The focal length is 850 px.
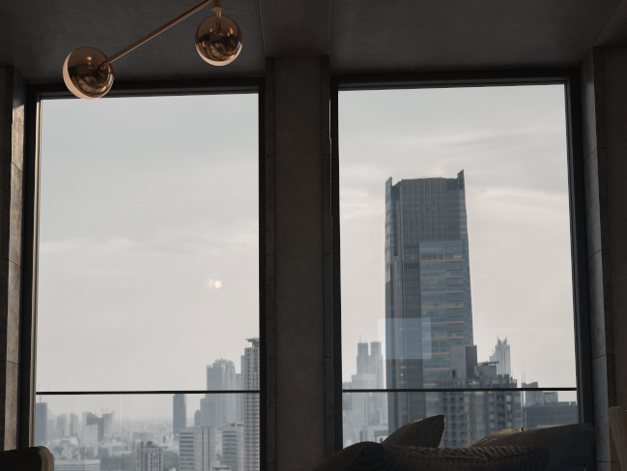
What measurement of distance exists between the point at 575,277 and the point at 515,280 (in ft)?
1.17

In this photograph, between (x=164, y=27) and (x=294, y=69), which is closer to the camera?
(x=164, y=27)

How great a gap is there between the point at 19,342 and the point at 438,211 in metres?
2.69

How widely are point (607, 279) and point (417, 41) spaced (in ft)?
5.69

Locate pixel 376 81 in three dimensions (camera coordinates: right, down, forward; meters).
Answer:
(0.38, -0.94, 5.54)

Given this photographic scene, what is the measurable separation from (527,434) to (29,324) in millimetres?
4165

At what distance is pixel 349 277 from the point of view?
17.3 ft

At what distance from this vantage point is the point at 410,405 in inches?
200

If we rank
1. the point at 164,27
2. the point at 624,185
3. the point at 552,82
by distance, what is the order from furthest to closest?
the point at 552,82 > the point at 624,185 > the point at 164,27

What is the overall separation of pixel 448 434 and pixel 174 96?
8.92 feet

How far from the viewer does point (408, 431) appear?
7.59 feet

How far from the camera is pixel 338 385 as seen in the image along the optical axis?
5.08 meters

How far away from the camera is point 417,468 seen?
120 centimetres

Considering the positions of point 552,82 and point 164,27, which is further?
point 552,82

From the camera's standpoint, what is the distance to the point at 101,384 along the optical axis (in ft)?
16.8

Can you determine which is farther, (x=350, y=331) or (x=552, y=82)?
(x=552, y=82)

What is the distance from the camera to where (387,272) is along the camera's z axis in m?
5.28

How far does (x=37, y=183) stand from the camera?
5.43 metres

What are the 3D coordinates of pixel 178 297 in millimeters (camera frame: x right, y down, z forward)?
(-837, 379, 5248)

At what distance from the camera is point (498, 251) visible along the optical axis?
5315 millimetres

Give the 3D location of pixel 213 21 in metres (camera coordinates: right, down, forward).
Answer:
(-0.40, -0.82, 3.48)

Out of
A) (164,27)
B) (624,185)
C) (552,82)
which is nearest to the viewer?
(164,27)

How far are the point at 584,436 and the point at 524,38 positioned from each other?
4.00 metres
